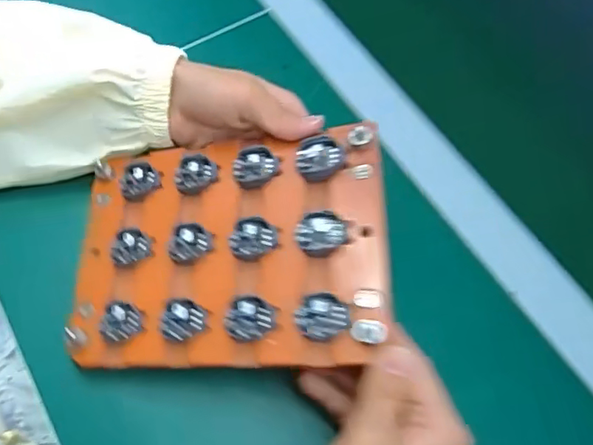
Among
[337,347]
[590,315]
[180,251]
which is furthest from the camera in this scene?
[590,315]

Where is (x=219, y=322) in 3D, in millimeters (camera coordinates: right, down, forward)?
(-45, 58, 305)

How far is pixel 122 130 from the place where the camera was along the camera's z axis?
365 mm

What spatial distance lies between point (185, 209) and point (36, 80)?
12.4cm

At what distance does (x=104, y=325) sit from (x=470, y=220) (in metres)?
0.261

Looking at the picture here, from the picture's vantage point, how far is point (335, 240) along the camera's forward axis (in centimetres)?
31.8

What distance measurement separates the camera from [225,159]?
0.354 metres

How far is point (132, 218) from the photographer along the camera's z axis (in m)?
0.351

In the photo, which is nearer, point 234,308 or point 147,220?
point 234,308

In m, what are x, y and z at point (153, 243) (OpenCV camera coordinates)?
(-0.092, 0.013, 0.337)

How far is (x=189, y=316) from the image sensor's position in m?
0.307

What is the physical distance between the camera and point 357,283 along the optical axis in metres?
0.305

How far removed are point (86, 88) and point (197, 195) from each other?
9.8 centimetres

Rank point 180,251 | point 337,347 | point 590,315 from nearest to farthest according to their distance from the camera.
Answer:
point 337,347
point 180,251
point 590,315

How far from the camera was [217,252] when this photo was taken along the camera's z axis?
32.7cm

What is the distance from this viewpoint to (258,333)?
0.975 feet

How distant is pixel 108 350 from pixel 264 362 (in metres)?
0.096

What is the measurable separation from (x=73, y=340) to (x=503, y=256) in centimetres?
28.9

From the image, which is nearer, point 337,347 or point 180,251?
point 337,347

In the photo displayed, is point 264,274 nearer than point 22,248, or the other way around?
point 264,274

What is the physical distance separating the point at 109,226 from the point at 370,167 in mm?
172

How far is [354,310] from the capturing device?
29.6 cm

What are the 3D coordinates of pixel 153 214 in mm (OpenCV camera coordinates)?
(-95, -6, 349)
